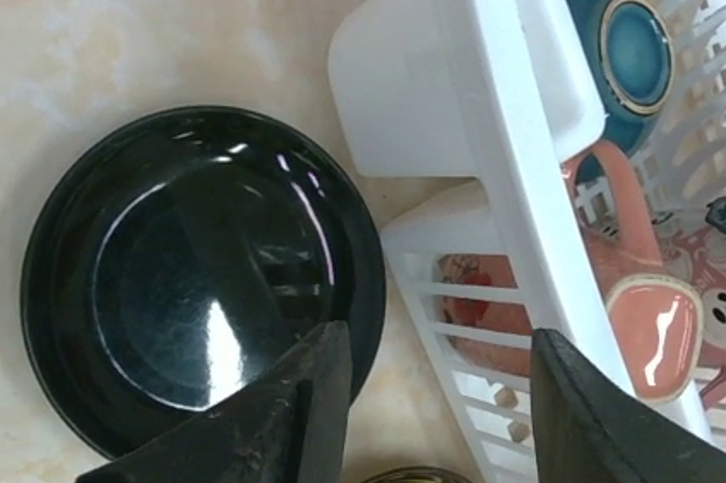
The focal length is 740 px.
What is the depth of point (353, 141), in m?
0.331
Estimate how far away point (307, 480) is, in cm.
9.7
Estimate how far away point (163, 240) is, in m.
0.290
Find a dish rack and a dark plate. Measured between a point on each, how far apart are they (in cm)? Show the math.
Dish rack: pixel (451, 50), depth ≈ 24.1 cm
Dark plate: pixel (202, 250), depth ≈ 30.0 cm
Difference across the image ≈ 11.9 cm
Depth difference = 30.0 - 24.1 = 5.9 cm
Total distance = √(difference across the image² + depth difference²) = √(11.9² + 5.9²) = 13.3 cm
